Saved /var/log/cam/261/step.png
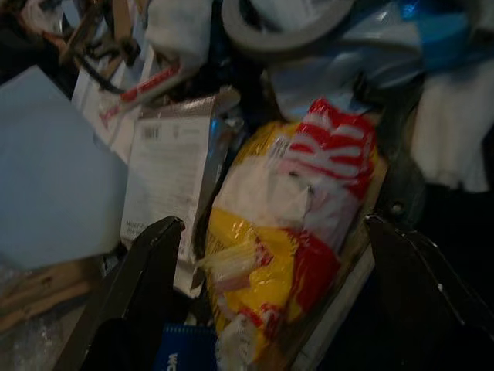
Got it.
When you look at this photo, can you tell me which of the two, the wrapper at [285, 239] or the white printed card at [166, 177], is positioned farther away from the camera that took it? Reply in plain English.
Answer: My answer is the white printed card.
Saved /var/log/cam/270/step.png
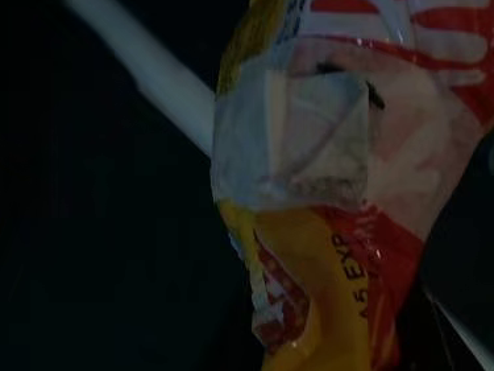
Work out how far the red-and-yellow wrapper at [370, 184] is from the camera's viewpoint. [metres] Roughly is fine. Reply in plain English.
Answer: I'd say 0.06 metres.
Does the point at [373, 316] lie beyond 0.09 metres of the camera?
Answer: No
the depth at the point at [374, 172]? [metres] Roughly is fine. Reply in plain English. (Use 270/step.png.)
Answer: It's about 0.06 metres away.
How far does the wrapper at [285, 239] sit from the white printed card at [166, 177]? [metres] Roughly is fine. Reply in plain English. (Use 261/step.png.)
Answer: My estimate is 0.10 metres.
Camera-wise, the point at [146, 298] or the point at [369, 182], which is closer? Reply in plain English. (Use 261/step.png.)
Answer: The point at [146, 298].
